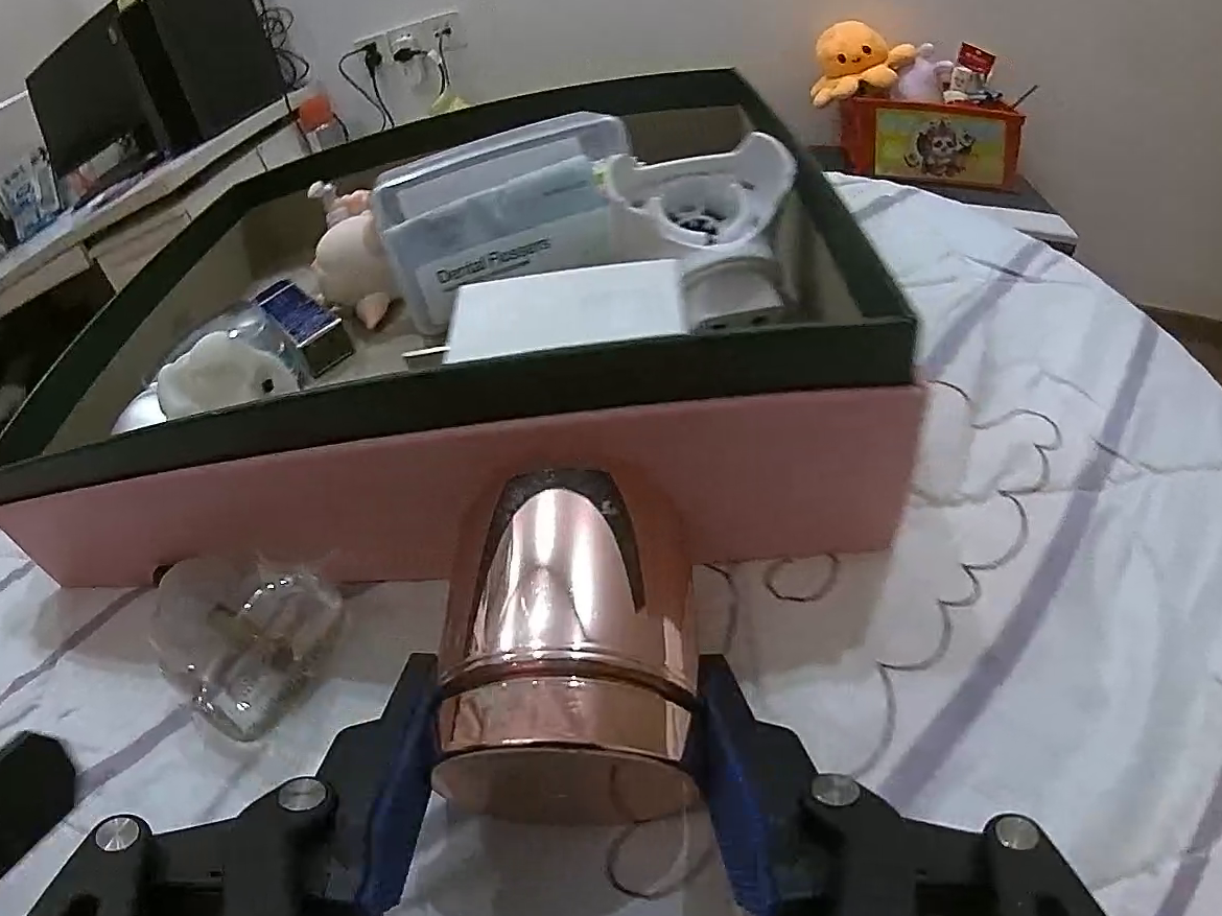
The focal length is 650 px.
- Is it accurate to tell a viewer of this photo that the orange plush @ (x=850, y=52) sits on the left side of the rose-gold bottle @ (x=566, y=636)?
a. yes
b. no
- b
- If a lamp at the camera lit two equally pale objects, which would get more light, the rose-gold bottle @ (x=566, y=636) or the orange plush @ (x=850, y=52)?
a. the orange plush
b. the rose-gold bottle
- b
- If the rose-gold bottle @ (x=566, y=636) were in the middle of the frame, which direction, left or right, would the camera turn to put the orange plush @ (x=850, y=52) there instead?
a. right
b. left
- a
